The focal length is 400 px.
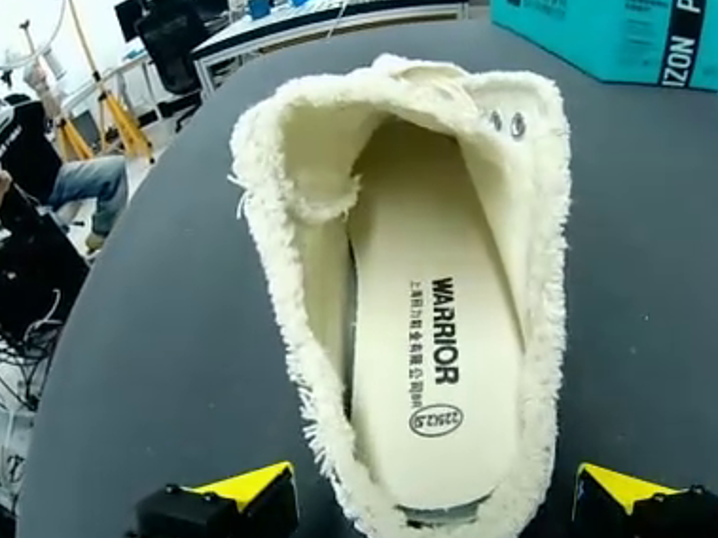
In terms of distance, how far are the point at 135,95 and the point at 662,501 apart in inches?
149.58

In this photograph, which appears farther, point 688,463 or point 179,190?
point 179,190

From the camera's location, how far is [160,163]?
0.38 m

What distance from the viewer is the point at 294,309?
10.8cm

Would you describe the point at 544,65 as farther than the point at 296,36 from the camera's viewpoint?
No

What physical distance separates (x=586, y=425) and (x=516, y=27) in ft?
1.94

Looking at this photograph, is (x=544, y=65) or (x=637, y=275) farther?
(x=544, y=65)

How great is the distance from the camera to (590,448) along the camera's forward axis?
0.12 meters

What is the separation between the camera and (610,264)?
180 millimetres

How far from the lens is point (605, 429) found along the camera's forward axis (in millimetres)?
125

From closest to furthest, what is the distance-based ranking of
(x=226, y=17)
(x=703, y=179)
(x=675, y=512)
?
(x=675, y=512)
(x=703, y=179)
(x=226, y=17)

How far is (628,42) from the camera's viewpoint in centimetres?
30.8

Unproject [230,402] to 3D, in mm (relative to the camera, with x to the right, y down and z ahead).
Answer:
(-61, 59, 170)

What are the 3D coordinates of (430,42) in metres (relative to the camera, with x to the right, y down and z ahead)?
(0.088, -0.330, 0.503)

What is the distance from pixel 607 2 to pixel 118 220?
0.52m

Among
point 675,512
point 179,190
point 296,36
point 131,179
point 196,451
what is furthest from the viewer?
point 131,179

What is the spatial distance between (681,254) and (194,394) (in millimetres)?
275

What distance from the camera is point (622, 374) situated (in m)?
0.14

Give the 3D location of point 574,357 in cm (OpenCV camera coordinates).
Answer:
(9.2, 3.7, 15.0)

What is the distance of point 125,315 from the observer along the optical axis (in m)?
0.23

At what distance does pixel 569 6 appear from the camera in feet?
1.15

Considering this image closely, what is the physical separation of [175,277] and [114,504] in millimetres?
143

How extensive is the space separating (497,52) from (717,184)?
0.33m
